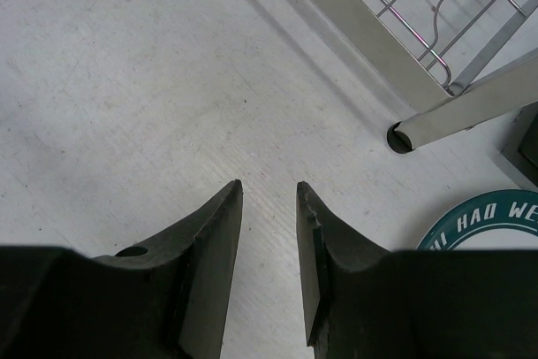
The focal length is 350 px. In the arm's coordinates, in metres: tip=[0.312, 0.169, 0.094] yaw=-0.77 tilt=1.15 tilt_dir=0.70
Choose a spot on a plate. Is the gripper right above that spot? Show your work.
Plate: pixel (511, 219)
Spot straight below the gripper: (248, 207)
Error right in the image ≈ 0.189 m
Error up in the image ≈ -0.005 m
Image right, in the arm's axes = (cos(yaw), sin(yaw)) = (cos(-0.77), sin(-0.77)) = (0.718, -0.696)
Image up, in the arm's axes = (-sin(yaw), cos(yaw)) = (0.696, 0.718)
Move = error right × image right + error up × image up = 0.189 × (0.718, -0.696) + (-0.005) × (0.696, 0.718) = (0.132, -0.135) m
Goal = tip + move = (0.312, 0.169) + (0.132, -0.135) = (0.444, 0.034) m
Distance to move = √(0.132² + (-0.135)²) = 0.189 m
Lined up (within 0.02 m)? 0.189 ≥ 0.02, so no
